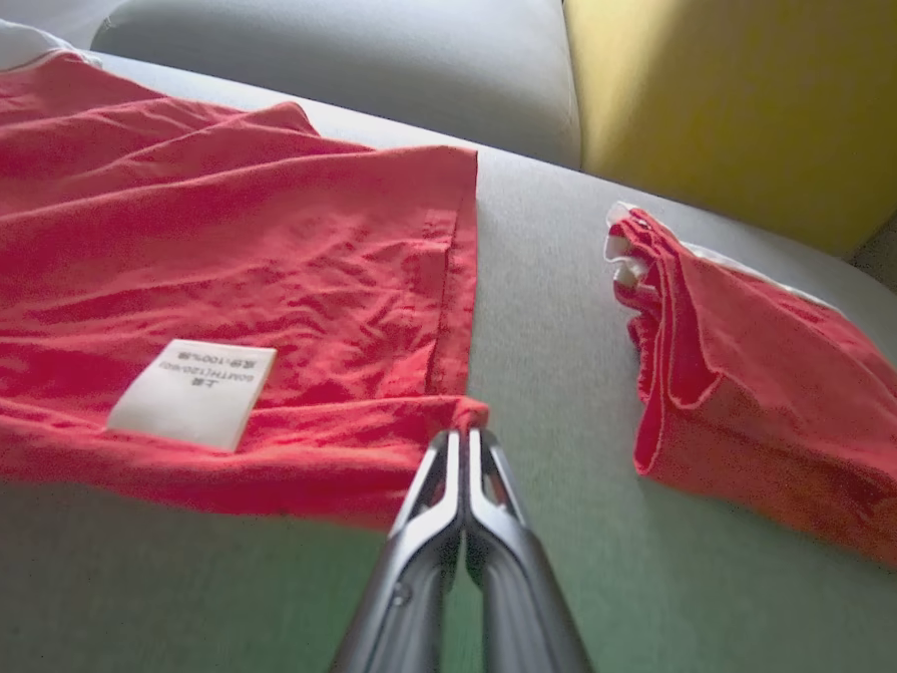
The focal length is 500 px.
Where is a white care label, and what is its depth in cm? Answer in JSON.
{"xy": [186, 402], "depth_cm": 17.1}
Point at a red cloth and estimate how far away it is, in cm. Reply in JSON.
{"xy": [783, 429], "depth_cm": 18.7}
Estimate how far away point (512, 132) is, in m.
0.58
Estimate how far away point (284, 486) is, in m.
0.15
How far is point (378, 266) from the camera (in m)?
0.23
